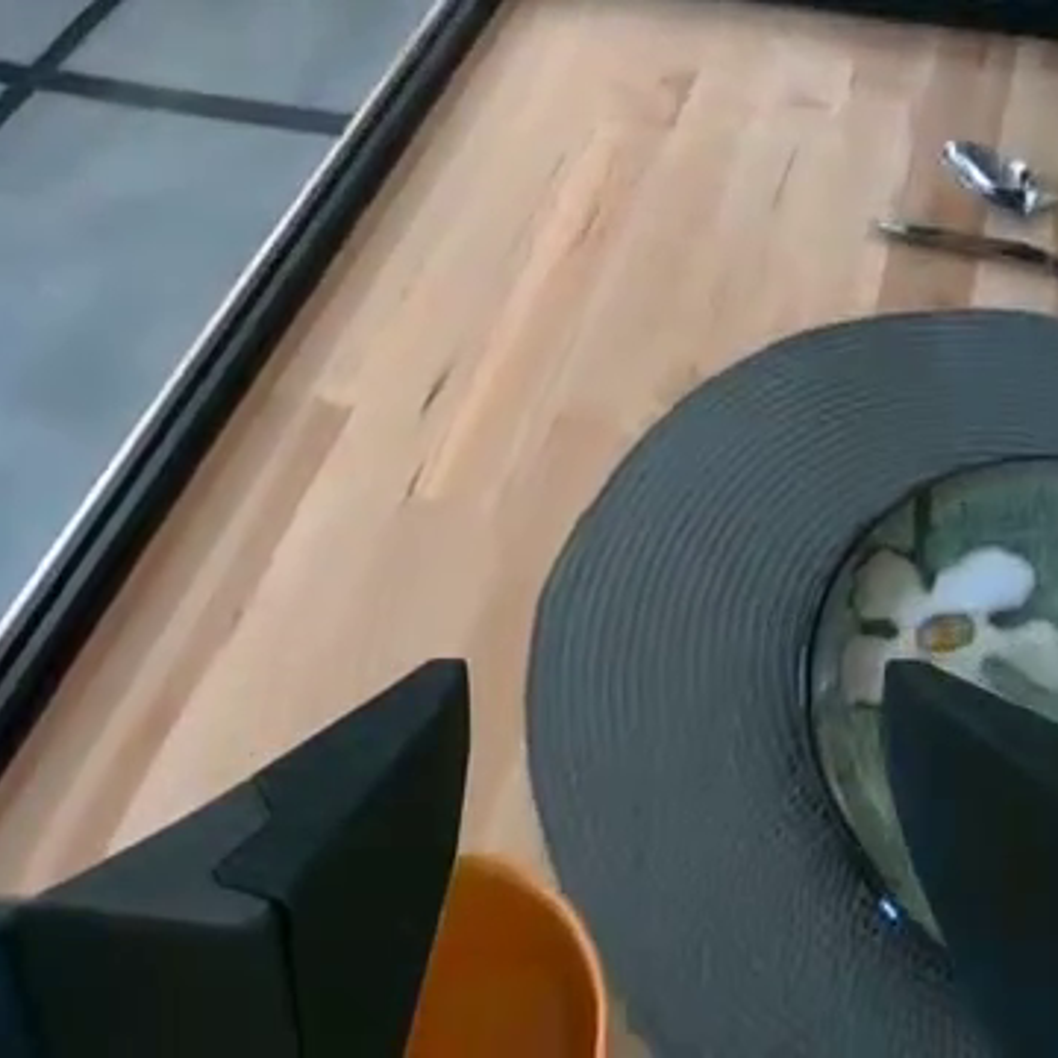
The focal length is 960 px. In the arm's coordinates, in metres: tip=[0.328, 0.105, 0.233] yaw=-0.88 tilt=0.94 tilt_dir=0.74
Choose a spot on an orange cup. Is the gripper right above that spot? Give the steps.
Orange cup: pixel (509, 1003)
Spot straight below the gripper: (677, 1001)
Gap right in the image ≈ -0.052 m
Gap up in the image ≈ -0.003 m
Image right, in the arm's axes = (cos(yaw), sin(yaw)) = (cos(-0.88), sin(-0.88)) = (0.637, -0.771)
Image up, in the arm's axes = (-sin(yaw), cos(yaw)) = (0.771, 0.637)
Move = gap right × image right + gap up × image up = -0.052 × (0.637, -0.771) + (-0.003) × (0.771, 0.637) = (-0.035, 0.038) m
Goal = tip + move = (0.328, 0.105) + (-0.035, 0.038) = (0.293, 0.143) m
Distance to move = √((-0.035)² + 0.038²) = 0.052 m
Lined up (within 0.02 m)? 0.052 ≥ 0.02, so no
